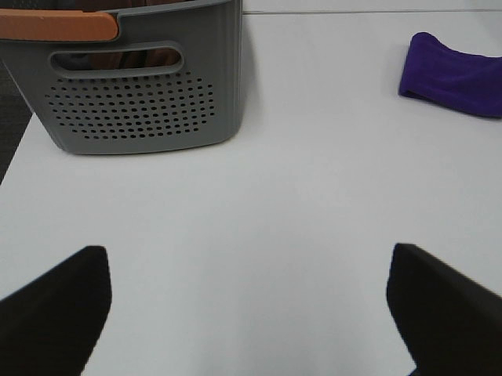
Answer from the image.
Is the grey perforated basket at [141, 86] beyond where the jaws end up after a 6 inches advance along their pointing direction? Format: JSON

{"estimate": true}

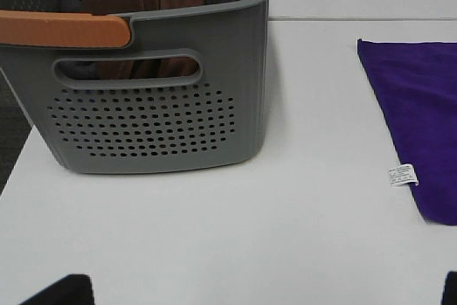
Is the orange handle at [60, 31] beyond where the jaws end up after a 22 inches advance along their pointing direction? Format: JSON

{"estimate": false}

